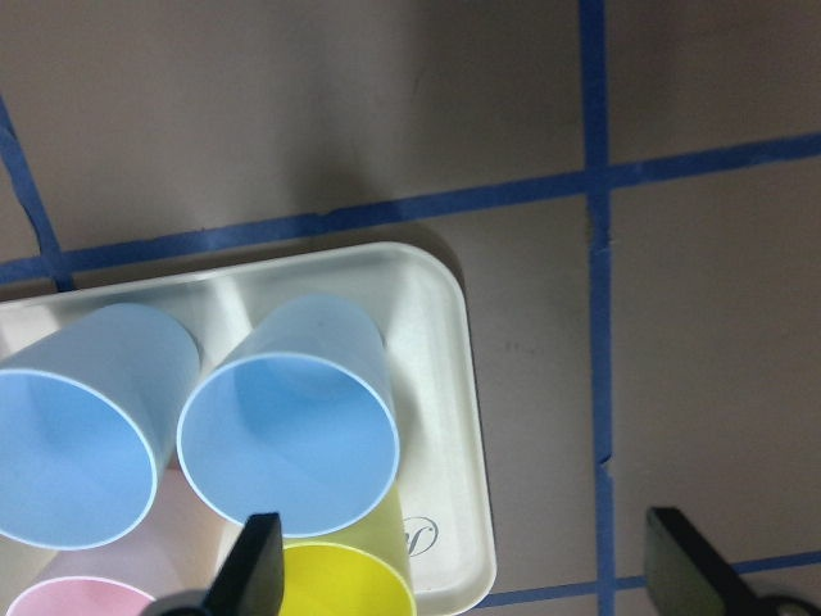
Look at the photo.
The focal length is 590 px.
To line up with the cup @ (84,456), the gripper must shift left.
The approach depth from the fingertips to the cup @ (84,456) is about 7.5 centimetres.
